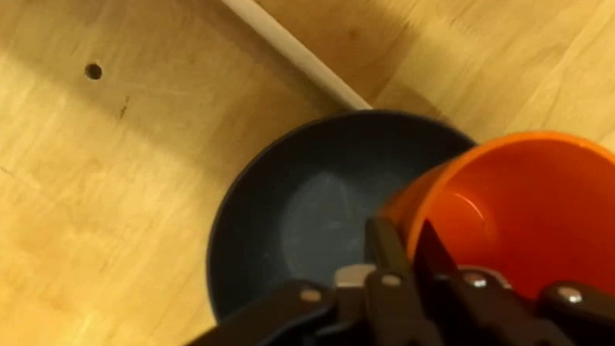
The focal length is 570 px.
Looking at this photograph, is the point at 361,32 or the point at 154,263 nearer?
the point at 361,32

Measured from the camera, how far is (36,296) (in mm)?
356

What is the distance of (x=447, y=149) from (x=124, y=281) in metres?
0.21

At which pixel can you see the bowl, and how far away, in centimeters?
(316, 173), 34.3 centimeters

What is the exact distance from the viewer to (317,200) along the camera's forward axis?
349 millimetres

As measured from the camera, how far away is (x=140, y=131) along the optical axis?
13.25 inches

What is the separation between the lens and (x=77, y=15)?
32.0 cm

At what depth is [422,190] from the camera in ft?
0.55

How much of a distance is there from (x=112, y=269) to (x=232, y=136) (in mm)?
114

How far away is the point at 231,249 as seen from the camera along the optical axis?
0.31 m

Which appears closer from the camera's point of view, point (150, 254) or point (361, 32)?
point (361, 32)

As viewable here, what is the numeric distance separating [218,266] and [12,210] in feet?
0.47

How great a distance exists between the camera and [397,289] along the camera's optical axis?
12.4 centimetres

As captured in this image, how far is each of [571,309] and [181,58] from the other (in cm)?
26.4

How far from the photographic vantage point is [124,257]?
0.35 meters

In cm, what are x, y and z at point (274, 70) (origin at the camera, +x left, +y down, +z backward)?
(1.9, -6.0, -33.4)

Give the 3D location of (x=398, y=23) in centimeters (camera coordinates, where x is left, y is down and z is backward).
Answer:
(-5.2, -8.6, -33.2)
